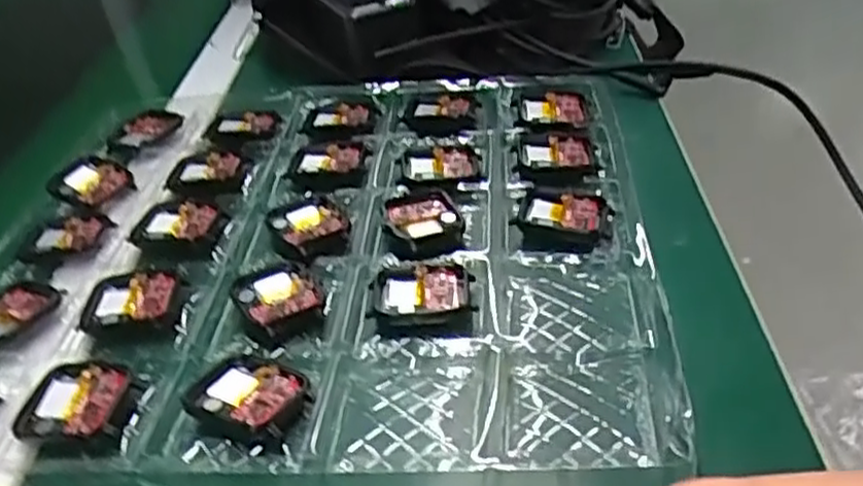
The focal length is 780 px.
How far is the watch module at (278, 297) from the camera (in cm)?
36.4
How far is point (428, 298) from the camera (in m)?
0.353
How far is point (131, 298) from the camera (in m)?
0.364
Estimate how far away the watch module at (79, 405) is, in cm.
31.9
